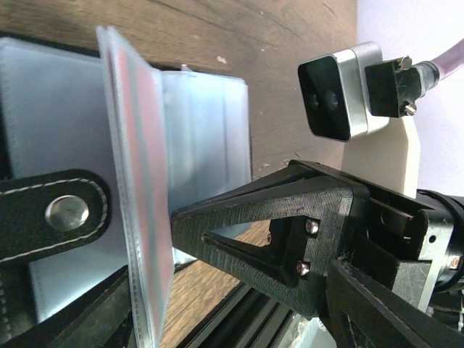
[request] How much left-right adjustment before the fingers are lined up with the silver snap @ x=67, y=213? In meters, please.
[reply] 0.047 to the left
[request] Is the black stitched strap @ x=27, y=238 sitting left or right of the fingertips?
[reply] left
